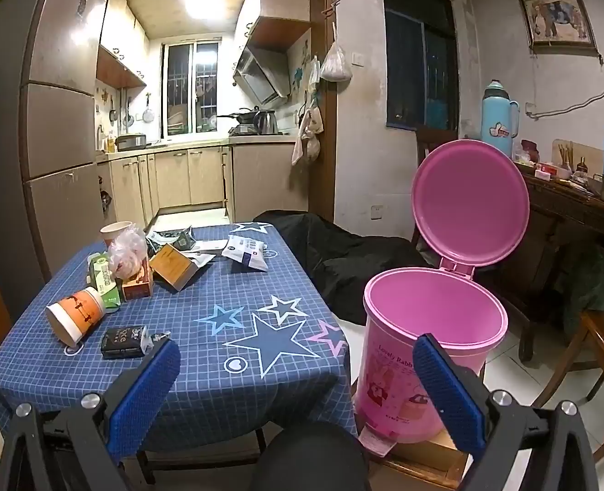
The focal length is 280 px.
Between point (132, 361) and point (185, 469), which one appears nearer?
point (132, 361)

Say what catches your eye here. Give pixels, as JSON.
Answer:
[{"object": "pink bin", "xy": [428, 327]}]

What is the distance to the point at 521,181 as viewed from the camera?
346 mm

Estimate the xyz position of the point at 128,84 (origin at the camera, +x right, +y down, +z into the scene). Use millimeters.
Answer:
(-1994, -1912, 2412)

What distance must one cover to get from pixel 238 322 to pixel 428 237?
14.57 inches

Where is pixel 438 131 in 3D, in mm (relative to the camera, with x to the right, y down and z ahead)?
(935, -796, 1662)

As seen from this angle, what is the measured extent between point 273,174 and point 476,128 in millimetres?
1566

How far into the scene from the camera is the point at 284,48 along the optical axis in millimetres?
1993

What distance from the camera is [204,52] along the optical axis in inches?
111.81

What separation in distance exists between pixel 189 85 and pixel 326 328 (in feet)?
12.129

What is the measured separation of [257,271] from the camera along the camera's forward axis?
0.513m

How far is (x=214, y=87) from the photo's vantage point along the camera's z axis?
3.090 metres

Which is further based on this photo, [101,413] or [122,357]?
[122,357]

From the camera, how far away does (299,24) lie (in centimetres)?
148.3

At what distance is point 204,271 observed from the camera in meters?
0.509

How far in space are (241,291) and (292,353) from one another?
0.164 metres

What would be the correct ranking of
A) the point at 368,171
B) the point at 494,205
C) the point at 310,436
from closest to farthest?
the point at 310,436, the point at 494,205, the point at 368,171

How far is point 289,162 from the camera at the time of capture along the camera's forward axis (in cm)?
175.0
